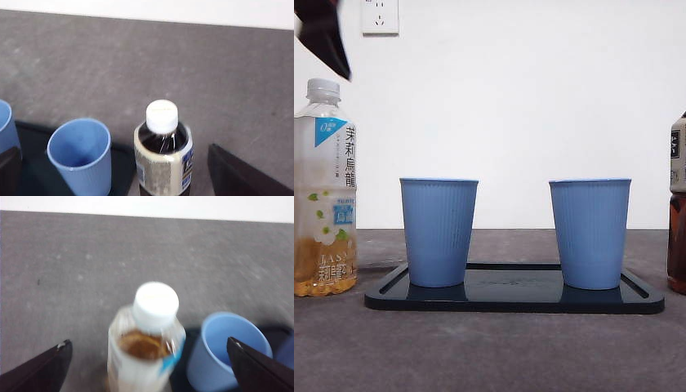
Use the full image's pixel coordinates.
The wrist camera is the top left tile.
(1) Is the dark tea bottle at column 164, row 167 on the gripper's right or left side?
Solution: Right, that's it.
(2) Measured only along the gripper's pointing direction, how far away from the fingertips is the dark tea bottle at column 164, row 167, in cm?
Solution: It's 14.6 centimetres.
